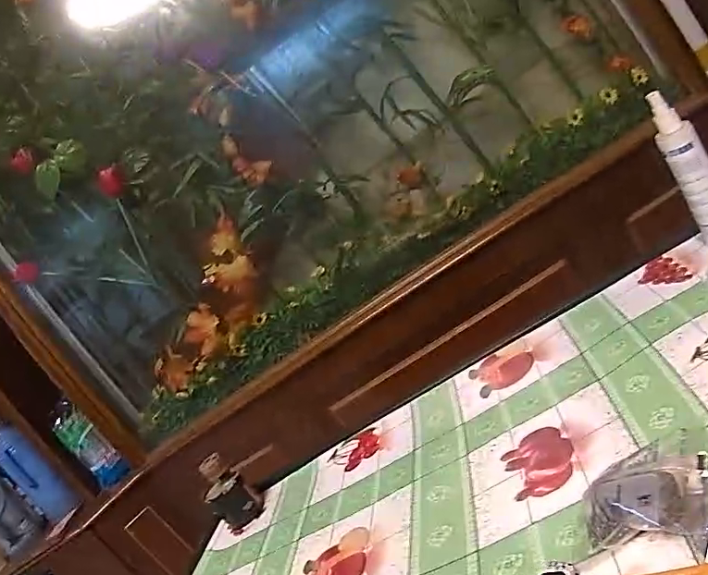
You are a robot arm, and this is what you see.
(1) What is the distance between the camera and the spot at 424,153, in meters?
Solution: 1.342 m, roughly.
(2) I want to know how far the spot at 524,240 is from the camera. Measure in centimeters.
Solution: The depth is 127.0 cm.
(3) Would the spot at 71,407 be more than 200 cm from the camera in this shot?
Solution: No
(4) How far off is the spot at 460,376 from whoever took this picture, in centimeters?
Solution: The spot at 460,376 sits about 66.8 cm away.
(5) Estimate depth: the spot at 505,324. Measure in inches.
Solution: Depth: 51.8 in.
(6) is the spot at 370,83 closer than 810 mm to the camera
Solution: No
